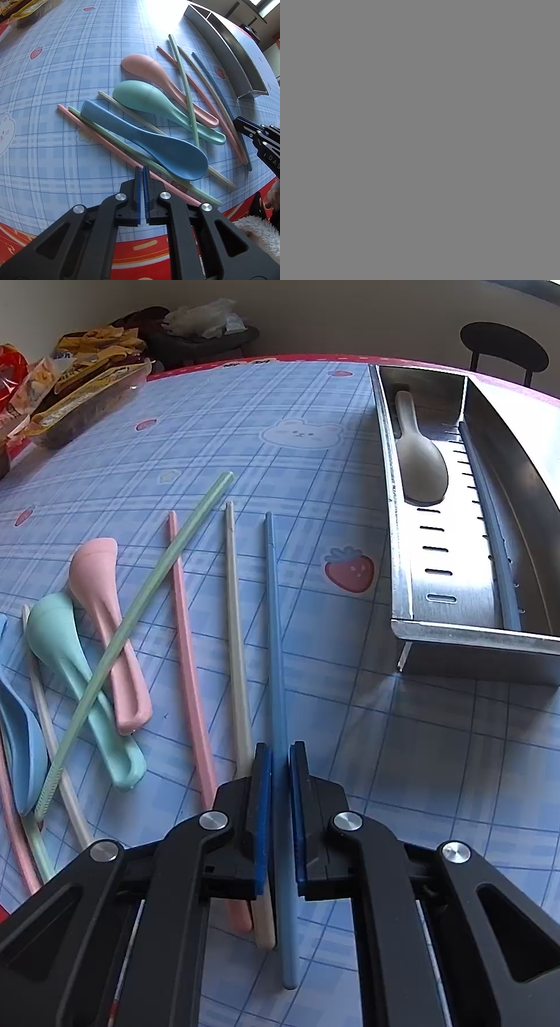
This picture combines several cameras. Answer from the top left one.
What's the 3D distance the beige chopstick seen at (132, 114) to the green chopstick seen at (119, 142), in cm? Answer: 3.4
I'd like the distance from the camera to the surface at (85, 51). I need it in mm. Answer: 147
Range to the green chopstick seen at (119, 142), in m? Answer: 0.136
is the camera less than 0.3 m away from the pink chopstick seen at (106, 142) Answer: yes
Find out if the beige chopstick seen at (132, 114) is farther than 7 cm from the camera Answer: yes
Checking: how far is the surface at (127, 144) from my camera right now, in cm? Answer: 13.7
